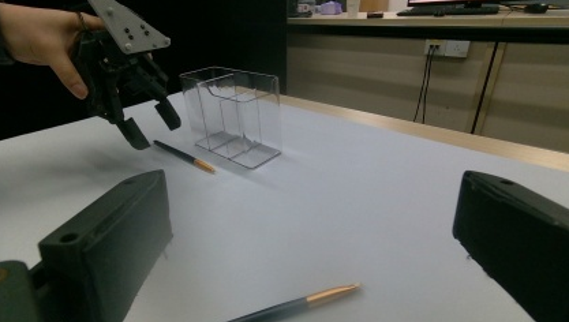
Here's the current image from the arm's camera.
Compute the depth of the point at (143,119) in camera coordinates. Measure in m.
Depth: 0.534 m.
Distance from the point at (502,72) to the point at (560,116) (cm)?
They're about 27.7 cm apart.
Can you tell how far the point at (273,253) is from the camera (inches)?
Depth: 9.6 in.
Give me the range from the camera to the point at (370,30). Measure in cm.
The camera is 115.8 cm from the point at (370,30).
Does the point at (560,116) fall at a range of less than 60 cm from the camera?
no
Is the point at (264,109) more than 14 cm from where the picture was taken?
yes
